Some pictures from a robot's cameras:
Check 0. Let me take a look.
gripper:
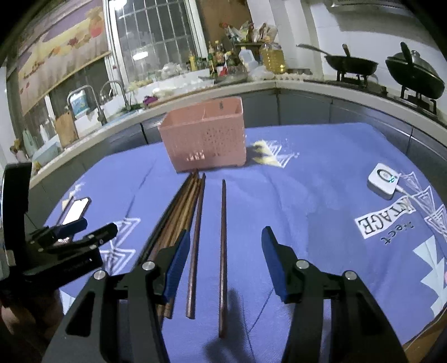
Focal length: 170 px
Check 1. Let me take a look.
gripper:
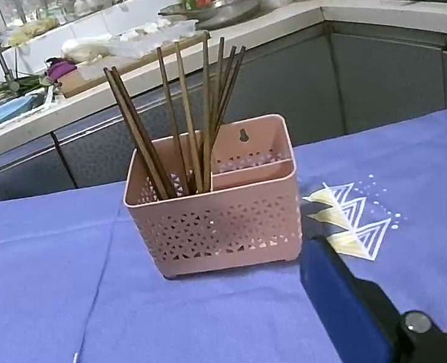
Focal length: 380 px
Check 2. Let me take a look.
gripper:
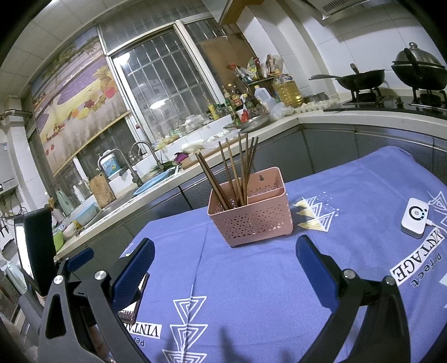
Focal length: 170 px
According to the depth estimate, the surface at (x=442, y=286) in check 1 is 294 millimeters from the camera.
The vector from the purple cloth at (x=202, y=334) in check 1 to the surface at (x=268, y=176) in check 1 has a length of 160 millimeters.
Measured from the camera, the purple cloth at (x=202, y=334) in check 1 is 327 millimeters away.
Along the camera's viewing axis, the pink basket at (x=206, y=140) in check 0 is 301 millimeters out.
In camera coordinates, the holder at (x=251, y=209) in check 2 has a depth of 319 millimeters.
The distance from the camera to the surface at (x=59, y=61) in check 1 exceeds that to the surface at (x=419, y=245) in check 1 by 706 millimeters.
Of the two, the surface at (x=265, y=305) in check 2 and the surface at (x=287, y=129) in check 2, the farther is the surface at (x=287, y=129) in check 2.
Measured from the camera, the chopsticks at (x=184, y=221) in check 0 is 242 millimeters away.
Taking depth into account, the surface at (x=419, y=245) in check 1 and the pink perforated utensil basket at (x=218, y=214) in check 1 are 207 millimeters apart.
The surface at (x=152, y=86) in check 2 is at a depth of 1250 millimeters.
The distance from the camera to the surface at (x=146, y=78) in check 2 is 1210 millimeters.
